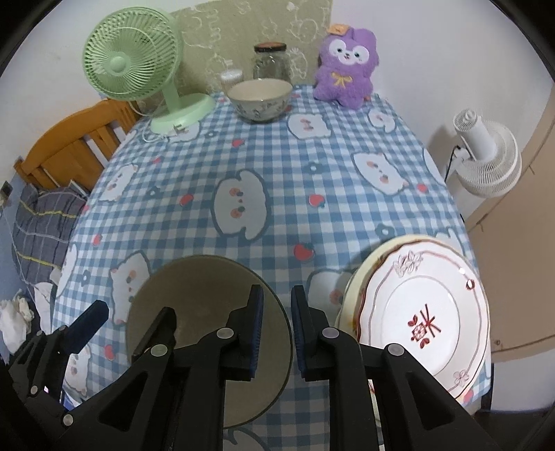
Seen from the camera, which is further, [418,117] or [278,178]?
[418,117]

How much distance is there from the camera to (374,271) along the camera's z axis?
0.176m

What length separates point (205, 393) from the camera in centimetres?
4.6

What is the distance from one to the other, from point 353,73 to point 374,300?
45.1cm

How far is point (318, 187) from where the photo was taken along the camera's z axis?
291 mm

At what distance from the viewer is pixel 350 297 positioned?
0.177 metres

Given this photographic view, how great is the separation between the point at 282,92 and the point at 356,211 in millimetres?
282

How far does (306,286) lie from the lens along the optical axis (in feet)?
0.742

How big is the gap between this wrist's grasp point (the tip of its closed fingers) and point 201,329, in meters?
0.069

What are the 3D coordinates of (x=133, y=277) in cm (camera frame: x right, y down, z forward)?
(-19.0, 5.2, 23.6)

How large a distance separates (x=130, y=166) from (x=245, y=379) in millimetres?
445

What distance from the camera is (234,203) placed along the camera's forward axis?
28.3 centimetres

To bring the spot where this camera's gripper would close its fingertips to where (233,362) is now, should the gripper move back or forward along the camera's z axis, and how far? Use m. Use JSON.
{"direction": "back", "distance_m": 0.065}

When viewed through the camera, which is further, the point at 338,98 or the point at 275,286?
the point at 338,98

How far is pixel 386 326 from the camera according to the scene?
0.568 feet

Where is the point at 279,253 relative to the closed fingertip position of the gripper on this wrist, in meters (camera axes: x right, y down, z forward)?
(0.003, -0.019, 0.117)

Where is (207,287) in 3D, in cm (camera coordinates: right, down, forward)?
(-5.0, 3.6, 14.9)

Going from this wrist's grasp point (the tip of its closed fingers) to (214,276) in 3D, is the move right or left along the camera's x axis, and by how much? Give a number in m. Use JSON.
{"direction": "left", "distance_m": 0.045}

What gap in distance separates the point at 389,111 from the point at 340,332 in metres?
0.545

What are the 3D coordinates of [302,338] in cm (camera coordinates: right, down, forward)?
(1.0, 3.8, 7.4)

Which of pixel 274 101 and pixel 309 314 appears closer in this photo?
pixel 309 314

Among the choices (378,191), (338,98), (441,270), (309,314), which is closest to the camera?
(309,314)

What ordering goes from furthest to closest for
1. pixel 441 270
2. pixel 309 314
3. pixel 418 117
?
pixel 418 117 > pixel 441 270 > pixel 309 314

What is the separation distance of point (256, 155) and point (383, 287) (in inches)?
10.62

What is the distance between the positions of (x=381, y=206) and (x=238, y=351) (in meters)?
0.271

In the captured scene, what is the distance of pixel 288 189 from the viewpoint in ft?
0.956

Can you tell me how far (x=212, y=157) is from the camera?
0.334 m
